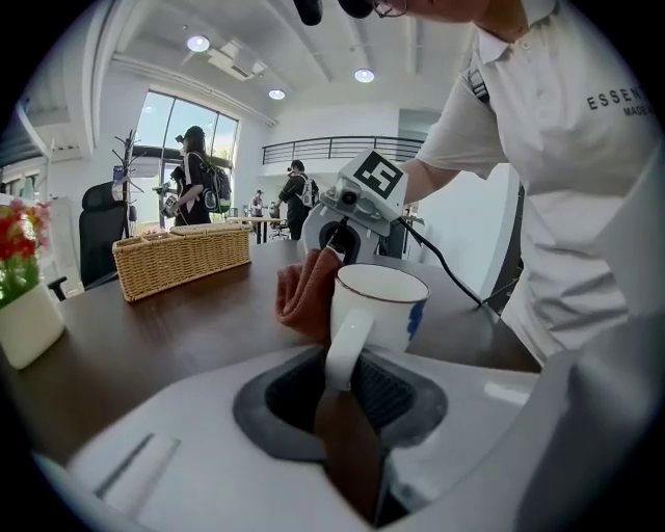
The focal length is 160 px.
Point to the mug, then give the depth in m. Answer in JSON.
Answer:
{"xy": [378, 302], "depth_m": 0.101}

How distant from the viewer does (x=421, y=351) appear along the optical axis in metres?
0.162

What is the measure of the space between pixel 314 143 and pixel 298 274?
21.615ft

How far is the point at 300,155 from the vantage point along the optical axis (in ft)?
16.892

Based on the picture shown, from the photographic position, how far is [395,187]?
0.175 meters

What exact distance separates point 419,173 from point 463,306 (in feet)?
0.969

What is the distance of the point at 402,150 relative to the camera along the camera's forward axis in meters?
4.045

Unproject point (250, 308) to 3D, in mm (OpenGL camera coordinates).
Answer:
(-125, -63, -215)

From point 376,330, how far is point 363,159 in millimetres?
189

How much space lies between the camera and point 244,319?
0.621 feet

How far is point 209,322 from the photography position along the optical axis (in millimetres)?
167

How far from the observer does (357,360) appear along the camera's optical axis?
8.6 cm

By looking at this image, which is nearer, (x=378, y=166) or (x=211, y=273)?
(x=378, y=166)

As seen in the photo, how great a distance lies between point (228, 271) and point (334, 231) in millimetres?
290

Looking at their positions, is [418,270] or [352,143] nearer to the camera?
[418,270]

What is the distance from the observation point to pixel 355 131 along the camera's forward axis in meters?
4.305

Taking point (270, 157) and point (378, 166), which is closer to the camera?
point (378, 166)

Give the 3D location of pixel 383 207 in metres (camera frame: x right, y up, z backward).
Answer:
(0.062, 0.073, -0.181)
